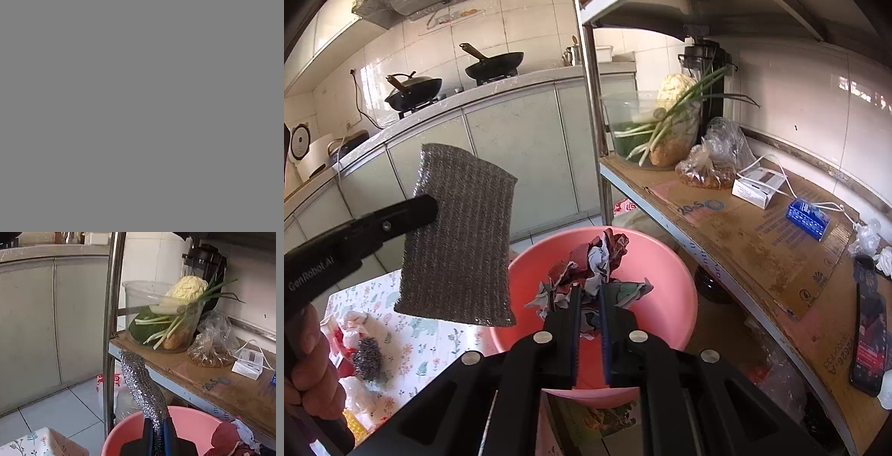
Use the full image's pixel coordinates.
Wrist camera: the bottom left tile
The distance from the camera to point column 244, row 270 comes out to 0.64m.
The distance from the camera to the bucket at column 112, row 440 comes out to 0.27m.
The distance from the camera to the wad at column 232, row 444 comes out to 0.17m.
The distance from the camera to point column 6, row 317 comes out to 0.76m.
The distance from the camera to point column 174, row 318 comes out to 0.49m.
